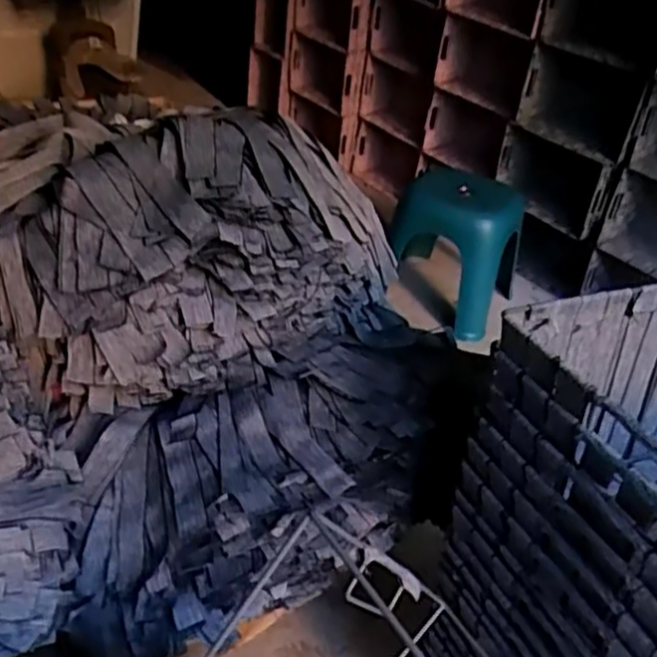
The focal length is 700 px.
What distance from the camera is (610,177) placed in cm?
163.0

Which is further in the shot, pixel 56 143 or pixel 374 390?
pixel 56 143

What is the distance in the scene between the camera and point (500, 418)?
19.61 inches

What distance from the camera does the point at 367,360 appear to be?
0.69 m

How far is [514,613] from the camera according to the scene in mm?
536

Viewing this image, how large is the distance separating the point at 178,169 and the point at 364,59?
1774mm

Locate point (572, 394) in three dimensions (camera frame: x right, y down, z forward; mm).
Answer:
(151, 41, 429)

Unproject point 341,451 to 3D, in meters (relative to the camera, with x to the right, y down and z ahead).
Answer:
(0.012, 0.108, 0.609)

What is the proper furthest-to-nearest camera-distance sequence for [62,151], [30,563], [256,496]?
[62,151]
[256,496]
[30,563]

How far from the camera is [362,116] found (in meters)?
2.34

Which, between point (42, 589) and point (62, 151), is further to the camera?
point (62, 151)

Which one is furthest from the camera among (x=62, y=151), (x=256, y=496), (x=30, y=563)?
(x=62, y=151)

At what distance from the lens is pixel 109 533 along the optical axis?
605mm

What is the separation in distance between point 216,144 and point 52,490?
12.90 inches

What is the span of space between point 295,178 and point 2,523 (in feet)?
1.27

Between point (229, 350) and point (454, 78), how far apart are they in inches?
63.95

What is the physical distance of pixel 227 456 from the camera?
60.7 cm

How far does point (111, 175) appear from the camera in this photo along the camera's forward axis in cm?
64.0

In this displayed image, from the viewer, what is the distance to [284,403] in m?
0.66

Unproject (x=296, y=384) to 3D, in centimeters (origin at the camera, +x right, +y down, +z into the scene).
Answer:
(-3.1, 5.4, 66.8)

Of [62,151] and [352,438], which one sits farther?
[62,151]

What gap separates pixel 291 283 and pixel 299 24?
6.482ft

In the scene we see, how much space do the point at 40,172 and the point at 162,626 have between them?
0.47 metres
